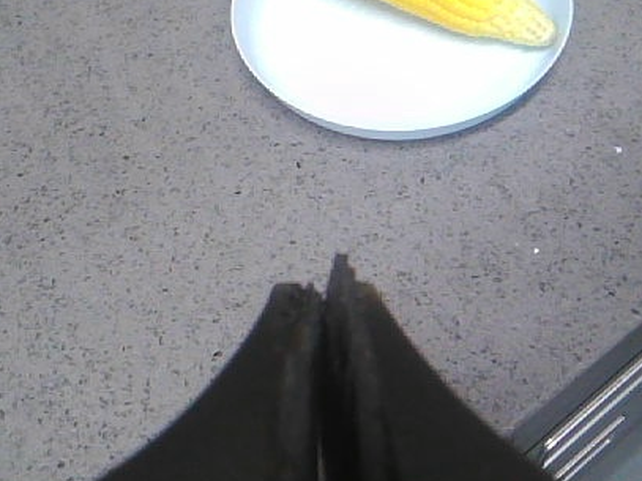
From where the picture was taken, point [51, 153] is about 40.1 centimetres away.
From where the picture was taken, the plate at pixel [360, 70] is about 40.6 centimetres away.
Point [119, 384] sits 33.5 centimetres from the camera.
By my estimate, point [183, 352] is 33.9 centimetres from the camera.
Comparing how far point [268, 62] and point [327, 453] are from the camera, the nearer is point [327, 453].
